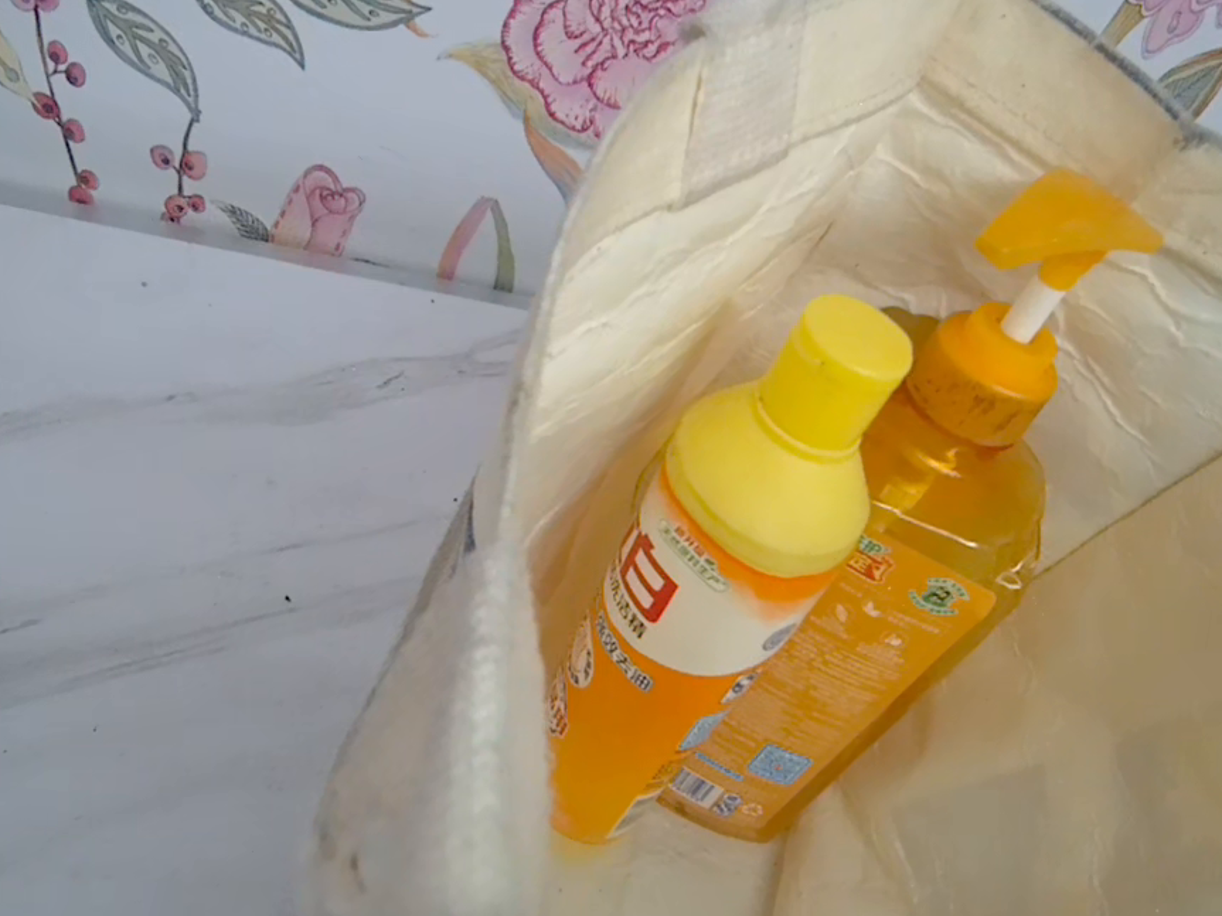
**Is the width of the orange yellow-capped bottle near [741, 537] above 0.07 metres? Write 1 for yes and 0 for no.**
0

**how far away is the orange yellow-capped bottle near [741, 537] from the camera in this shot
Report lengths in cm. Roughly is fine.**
23

